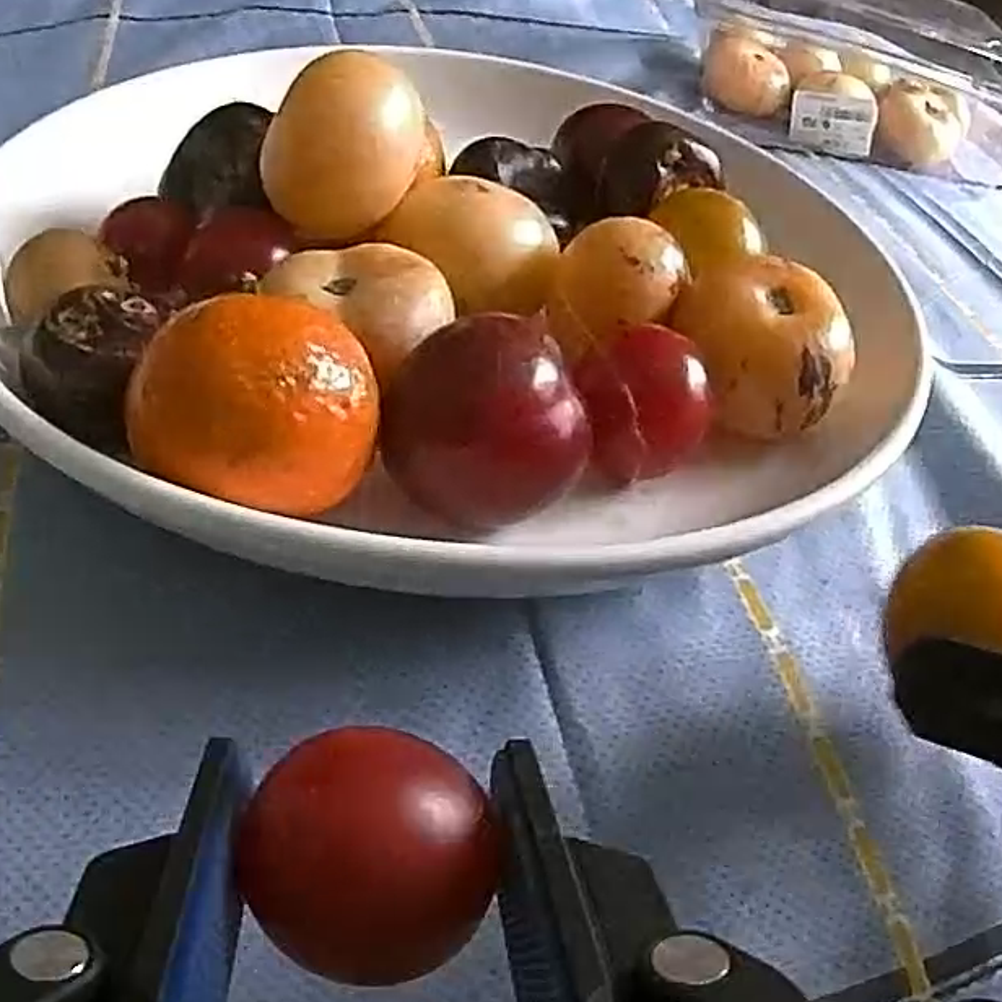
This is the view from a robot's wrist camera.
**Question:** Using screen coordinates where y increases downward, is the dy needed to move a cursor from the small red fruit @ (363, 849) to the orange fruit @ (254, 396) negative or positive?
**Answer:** Negative.

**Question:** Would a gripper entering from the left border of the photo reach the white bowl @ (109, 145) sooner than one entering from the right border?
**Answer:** Yes.

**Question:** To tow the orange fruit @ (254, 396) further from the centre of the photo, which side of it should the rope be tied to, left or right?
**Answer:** Left.

